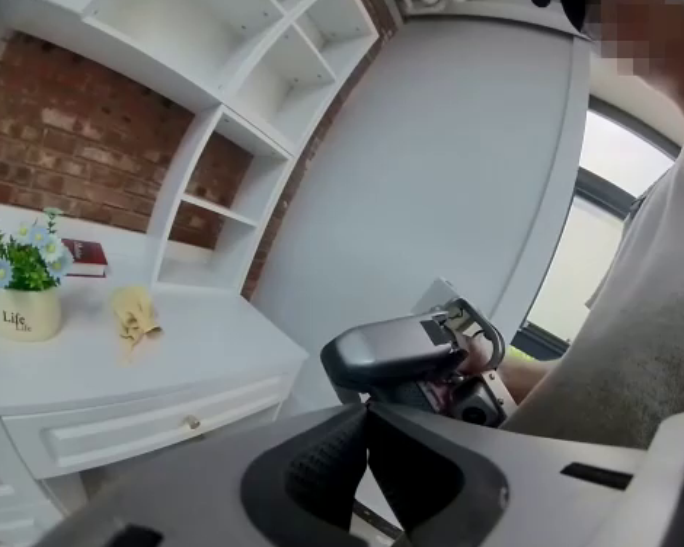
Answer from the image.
<question>Which is closer to the camera if you compare the spot at pixel (309,248) and the spot at pixel (470,275)? Format: JSON</question>
<answer>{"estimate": "spot at pixel (470,275)"}</answer>
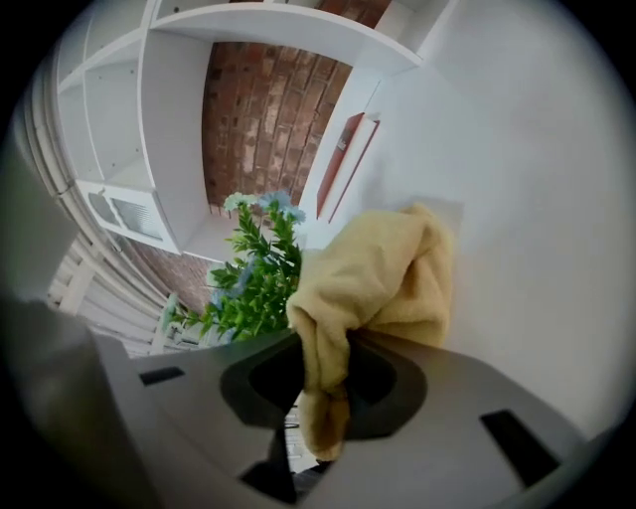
<question>Which is closer to the camera if you compare the yellow cloth at (383,278) and the spot at pixel (394,119)? Format: JSON</question>
<answer>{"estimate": "yellow cloth at (383,278)"}</answer>
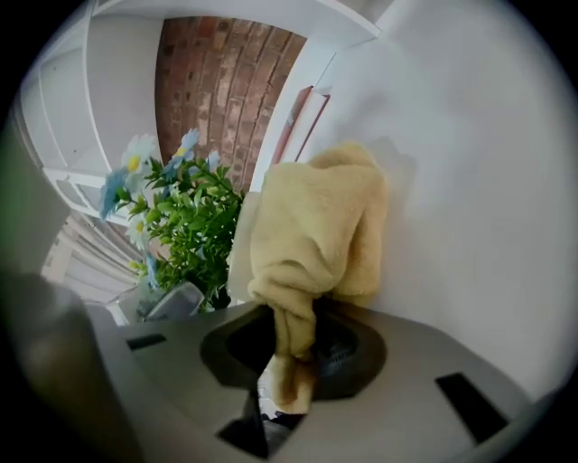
<question>Which is closer to the camera if you compare the spot at pixel (349,137) and the spot at pixel (304,271)? Format: JSON</question>
<answer>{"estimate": "spot at pixel (304,271)"}</answer>
